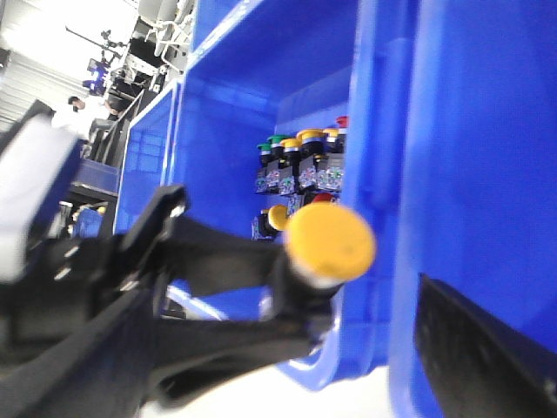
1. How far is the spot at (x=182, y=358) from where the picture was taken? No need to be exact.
178 millimeters
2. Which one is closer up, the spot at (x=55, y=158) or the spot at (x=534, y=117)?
The spot at (x=55, y=158)
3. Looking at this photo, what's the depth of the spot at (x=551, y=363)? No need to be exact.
74 millimeters
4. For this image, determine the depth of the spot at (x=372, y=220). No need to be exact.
256 millimeters
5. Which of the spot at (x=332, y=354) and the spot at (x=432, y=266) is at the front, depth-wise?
The spot at (x=432, y=266)
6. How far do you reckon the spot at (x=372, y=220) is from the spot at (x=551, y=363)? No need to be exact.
183 millimeters
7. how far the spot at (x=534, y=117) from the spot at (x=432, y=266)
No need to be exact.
114 millimeters
